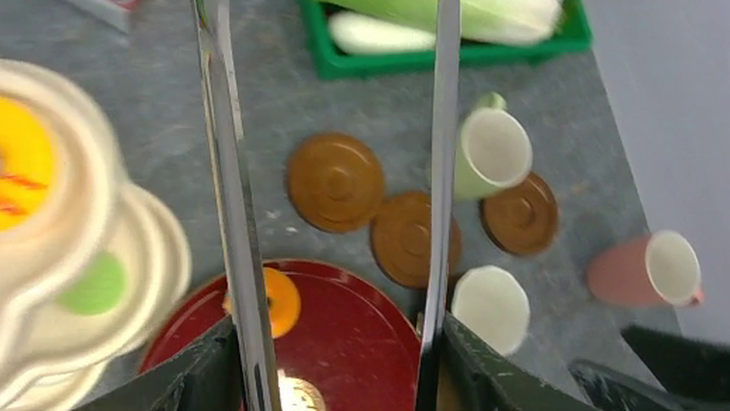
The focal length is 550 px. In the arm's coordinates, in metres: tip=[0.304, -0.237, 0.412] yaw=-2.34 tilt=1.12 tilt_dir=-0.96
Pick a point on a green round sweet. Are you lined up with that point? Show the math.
Green round sweet: pixel (97, 293)
Where the gripper would land if lowered vertically: (191, 361)
Gap right in the image: about -0.076 m
Gap up in the image: about 0.042 m
Image right, in the arm's axes = (cos(yaw), sin(yaw)) = (cos(-2.34), sin(-2.34)) = (-0.696, -0.718)
Image up, in the arm's axes = (-sin(yaw), cos(yaw)) = (0.718, -0.696)
Move = gap right * image right + gap up * image up = -0.076 * (-0.696, -0.718) + 0.042 * (0.718, -0.696) = (0.083, 0.025) m
New position = tip + move = (0.304, -0.237) + (0.083, 0.025) = (0.387, -0.212) m
Distance to move = sqrt(0.083^2 + 0.025^2) = 0.087 m
Lined up (within 0.02 m)? 0.087 >= 0.02, so no
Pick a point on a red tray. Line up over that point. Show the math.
Red tray: pixel (353, 344)
Where the gripper would land if lowered vertically: (191, 361)
Gap right in the image: about 0.162 m
Gap up in the image: about 0.018 m
Image right, in the arm's axes = (cos(yaw), sin(yaw)) = (cos(-2.34), sin(-2.34)) = (-0.696, -0.718)
Image up, in the arm's axes = (-sin(yaw), cos(yaw)) = (0.718, -0.696)
Move = gap right * image right + gap up * image up = 0.162 * (-0.696, -0.718) + 0.018 * (0.718, -0.696) = (-0.100, -0.129) m
New position = tip + move = (0.304, -0.237) + (-0.100, -0.129) = (0.204, -0.366) m
Distance to move = sqrt((-0.100)^2 + (-0.129)^2) = 0.163 m
Lined up before moving (within 0.02 m)? 0.163 >= 0.02, so no
